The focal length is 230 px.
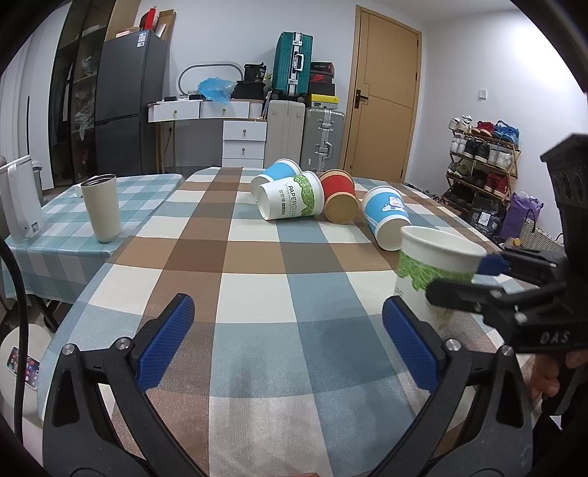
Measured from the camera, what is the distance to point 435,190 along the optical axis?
249.1cm

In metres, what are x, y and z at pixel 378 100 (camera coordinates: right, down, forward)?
(1.172, -1.740, 2.415)

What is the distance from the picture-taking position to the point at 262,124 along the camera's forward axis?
1.941 meters

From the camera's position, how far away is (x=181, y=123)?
209.5 centimetres

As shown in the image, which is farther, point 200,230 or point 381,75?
point 381,75

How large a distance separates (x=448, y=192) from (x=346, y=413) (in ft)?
8.934

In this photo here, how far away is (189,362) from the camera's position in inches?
5.65

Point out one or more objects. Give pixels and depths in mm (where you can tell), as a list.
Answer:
- beige tumbler [101, 207]: 395 mm
- white appliance [20, 198]

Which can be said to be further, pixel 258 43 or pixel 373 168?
pixel 373 168

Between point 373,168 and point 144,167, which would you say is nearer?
point 144,167

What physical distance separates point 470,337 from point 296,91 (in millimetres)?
2302

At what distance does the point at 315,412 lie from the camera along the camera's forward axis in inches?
4.76

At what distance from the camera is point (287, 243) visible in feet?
1.061

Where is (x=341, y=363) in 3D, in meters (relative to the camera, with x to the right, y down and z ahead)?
(0.044, 0.107, 0.161)

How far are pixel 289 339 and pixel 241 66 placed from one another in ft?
8.608

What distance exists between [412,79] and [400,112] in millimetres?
607

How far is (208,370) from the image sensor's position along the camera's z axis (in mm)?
141

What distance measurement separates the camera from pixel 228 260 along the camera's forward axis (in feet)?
0.891
